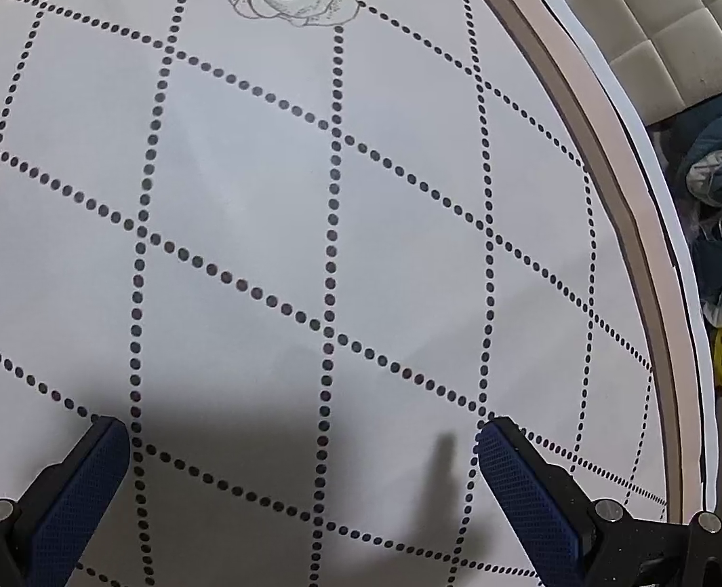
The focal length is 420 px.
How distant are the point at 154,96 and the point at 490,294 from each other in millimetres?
129

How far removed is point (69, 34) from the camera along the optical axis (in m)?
0.098

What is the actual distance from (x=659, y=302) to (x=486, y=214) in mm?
123

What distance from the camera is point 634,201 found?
173 millimetres

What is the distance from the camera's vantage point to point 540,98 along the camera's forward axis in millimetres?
156

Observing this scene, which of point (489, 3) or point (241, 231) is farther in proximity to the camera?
point (489, 3)

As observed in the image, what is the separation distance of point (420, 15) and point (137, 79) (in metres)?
0.109

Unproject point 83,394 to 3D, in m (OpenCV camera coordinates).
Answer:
(-0.080, 0.030, 0.100)

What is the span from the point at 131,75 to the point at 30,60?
0.043 m

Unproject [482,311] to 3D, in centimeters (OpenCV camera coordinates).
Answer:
(4.2, 0.6, 14.1)

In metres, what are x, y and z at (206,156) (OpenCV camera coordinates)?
(-0.045, -0.041, 0.113)

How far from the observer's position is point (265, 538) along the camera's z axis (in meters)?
0.116

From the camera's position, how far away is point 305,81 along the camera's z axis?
123 mm

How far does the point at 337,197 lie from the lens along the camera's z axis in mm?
125

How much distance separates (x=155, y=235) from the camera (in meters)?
0.108

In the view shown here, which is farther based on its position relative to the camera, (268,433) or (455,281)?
(455,281)

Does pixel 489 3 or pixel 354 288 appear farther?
pixel 489 3

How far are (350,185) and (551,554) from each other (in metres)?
0.114

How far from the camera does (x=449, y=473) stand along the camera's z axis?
136mm

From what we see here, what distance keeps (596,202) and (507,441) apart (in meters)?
0.121

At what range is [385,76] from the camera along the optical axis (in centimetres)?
13.2
